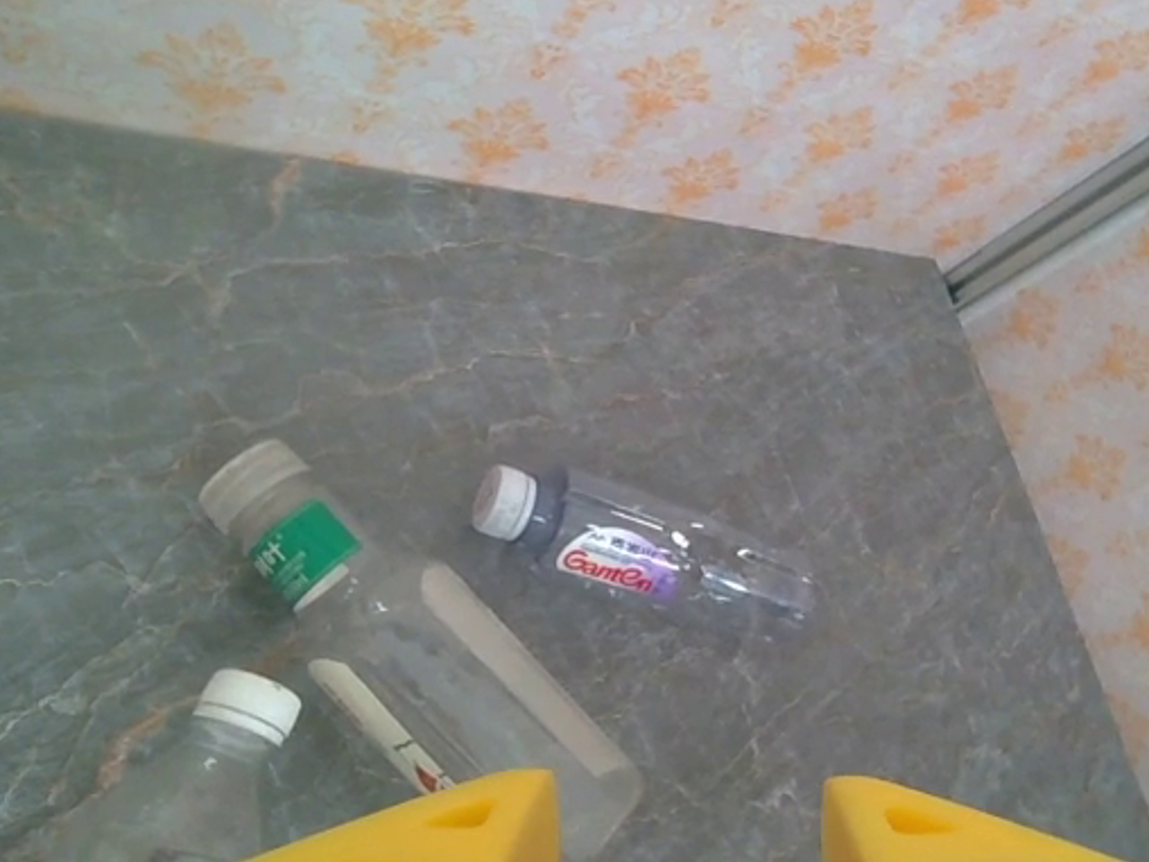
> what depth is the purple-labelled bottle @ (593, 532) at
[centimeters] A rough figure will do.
40 centimeters, roughly.
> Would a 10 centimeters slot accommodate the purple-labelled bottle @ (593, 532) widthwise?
yes
